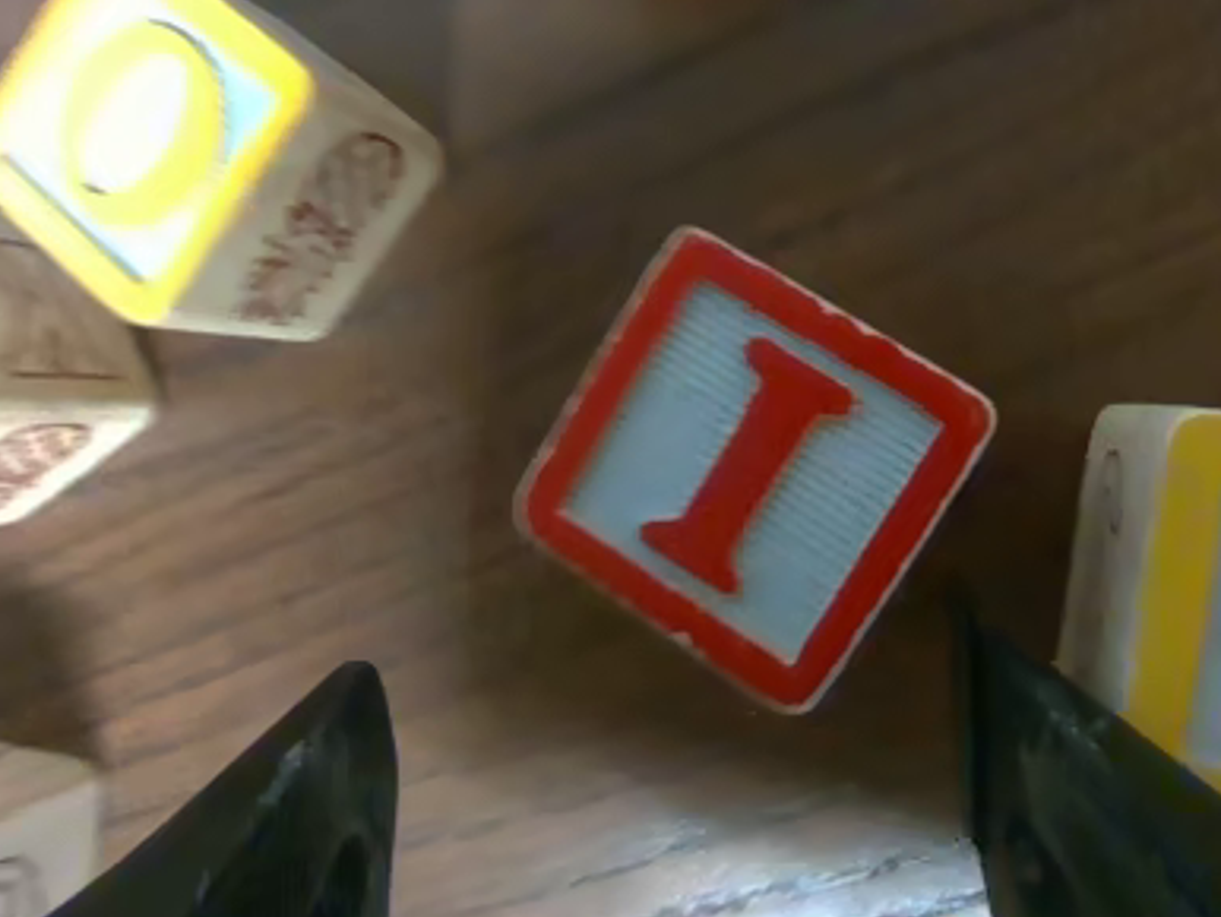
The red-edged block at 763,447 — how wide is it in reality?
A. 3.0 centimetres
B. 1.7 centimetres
A.

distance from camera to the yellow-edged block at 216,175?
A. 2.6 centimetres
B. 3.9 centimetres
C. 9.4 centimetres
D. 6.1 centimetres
C.

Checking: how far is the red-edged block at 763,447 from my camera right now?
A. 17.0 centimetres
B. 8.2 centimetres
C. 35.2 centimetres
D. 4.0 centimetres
B.

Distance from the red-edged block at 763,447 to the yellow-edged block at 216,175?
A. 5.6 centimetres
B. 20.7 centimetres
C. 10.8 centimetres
A.

